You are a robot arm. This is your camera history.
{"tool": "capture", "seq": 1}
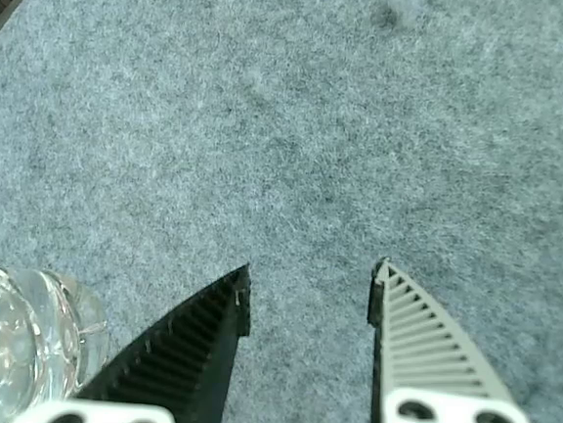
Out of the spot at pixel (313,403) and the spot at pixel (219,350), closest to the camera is the spot at pixel (219,350).
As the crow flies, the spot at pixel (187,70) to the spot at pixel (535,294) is 168 mm.
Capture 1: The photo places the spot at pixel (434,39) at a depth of 171 mm.
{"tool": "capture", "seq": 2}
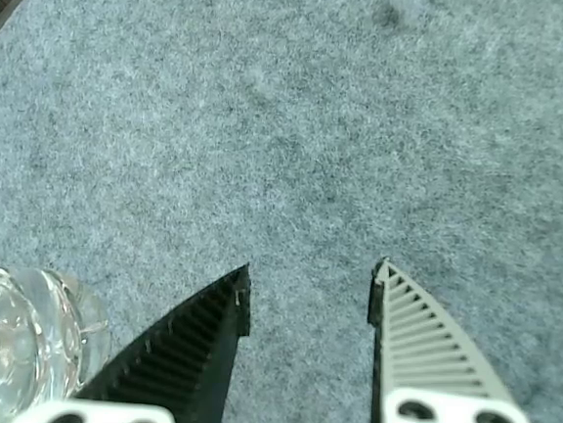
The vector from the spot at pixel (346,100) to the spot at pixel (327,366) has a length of 103 mm.
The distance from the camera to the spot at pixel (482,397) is 80 mm.
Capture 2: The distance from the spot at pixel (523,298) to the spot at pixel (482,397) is 81 mm.
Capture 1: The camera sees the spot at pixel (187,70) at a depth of 205 mm.
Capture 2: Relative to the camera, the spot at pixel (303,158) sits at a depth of 180 mm.
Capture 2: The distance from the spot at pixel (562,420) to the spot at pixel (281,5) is 187 mm.
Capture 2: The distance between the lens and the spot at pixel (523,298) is 148 mm.
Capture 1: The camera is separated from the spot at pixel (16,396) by 149 mm.
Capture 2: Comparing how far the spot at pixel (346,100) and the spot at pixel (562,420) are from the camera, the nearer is the spot at pixel (562,420).
